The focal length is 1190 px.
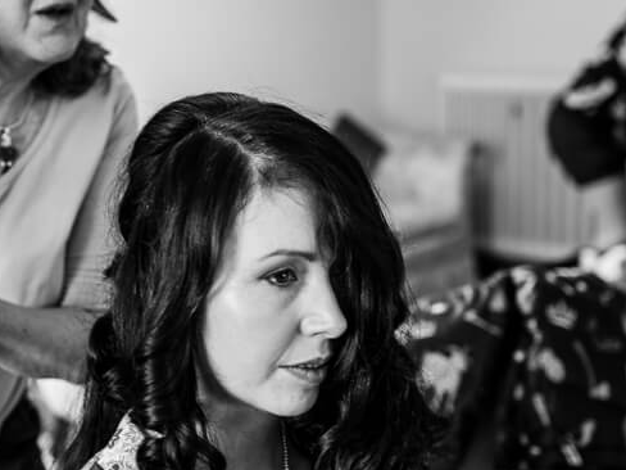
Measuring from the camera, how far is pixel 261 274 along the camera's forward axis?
3.39 ft

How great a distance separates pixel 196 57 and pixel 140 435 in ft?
14.5

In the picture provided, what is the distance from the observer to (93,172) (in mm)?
1359

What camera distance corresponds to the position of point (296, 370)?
1.05 metres

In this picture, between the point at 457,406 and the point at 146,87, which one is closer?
the point at 457,406

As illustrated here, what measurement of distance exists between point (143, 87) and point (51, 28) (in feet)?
13.2

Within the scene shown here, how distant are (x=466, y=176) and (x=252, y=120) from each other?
420 cm

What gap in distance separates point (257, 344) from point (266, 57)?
15.6ft

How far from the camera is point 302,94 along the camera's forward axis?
5873 millimetres

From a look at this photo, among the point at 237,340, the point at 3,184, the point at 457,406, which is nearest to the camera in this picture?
the point at 237,340

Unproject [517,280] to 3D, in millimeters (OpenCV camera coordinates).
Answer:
(332, 74, 1972)

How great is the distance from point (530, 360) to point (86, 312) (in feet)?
2.79

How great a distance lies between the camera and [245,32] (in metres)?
5.58

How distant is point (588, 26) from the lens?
546 centimetres

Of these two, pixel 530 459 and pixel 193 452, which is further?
pixel 530 459

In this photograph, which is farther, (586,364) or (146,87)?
(146,87)

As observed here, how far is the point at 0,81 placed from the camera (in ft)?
4.29

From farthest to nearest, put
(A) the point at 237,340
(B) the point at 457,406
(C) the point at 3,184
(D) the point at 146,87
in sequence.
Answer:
(D) the point at 146,87 > (B) the point at 457,406 > (C) the point at 3,184 > (A) the point at 237,340

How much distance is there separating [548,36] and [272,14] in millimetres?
1286

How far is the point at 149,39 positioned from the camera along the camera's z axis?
5.20 meters

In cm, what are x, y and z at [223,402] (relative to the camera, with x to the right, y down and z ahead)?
(-9, 16, 114)

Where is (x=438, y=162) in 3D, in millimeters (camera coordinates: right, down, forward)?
(544, -318, 5269)

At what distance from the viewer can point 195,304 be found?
104 centimetres
